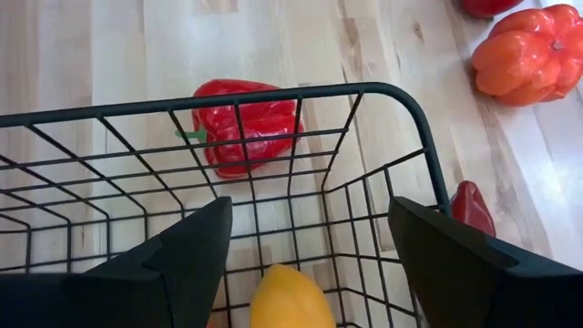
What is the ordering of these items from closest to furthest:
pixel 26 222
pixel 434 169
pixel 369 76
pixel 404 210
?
pixel 404 210 → pixel 434 169 → pixel 26 222 → pixel 369 76

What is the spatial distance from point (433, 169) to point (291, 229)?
0.133 metres

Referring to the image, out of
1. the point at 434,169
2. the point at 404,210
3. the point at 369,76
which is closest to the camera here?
the point at 404,210

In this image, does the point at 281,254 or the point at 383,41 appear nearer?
the point at 281,254

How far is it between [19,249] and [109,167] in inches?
3.33

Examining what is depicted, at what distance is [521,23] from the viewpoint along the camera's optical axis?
0.230 metres

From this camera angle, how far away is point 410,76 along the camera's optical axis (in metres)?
0.275

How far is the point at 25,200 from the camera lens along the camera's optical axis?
18.0cm

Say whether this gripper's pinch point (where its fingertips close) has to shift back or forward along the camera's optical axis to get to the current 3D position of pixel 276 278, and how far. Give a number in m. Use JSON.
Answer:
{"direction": "forward", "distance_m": 0.079}

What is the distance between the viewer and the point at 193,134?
207mm

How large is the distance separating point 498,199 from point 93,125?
0.350 metres

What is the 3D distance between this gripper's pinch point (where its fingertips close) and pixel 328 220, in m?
0.134

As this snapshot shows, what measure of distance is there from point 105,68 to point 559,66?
36.8 cm

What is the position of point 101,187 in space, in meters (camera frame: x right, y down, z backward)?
(-0.148, 0.021, -0.232)

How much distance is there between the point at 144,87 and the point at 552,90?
1.095 ft

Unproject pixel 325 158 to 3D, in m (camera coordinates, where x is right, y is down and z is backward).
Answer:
(0.031, -0.003, -0.251)

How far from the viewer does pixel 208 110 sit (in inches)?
7.39

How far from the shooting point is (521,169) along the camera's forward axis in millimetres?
261

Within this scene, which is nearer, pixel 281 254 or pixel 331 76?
pixel 281 254

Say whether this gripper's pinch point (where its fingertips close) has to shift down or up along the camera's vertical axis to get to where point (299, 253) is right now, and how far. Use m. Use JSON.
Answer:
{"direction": "down", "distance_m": 0.054}

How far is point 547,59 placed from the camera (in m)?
0.222

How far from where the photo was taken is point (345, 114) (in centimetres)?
26.1

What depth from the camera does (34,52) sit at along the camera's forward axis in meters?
0.255

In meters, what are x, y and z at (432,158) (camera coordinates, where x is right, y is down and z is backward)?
(0.061, -0.001, -0.126)

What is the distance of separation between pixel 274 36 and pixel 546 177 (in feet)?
0.905

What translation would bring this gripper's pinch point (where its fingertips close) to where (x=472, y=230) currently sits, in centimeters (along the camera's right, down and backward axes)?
(3.8, 0.0, 3.2)

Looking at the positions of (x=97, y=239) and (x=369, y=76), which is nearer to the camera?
(x=97, y=239)
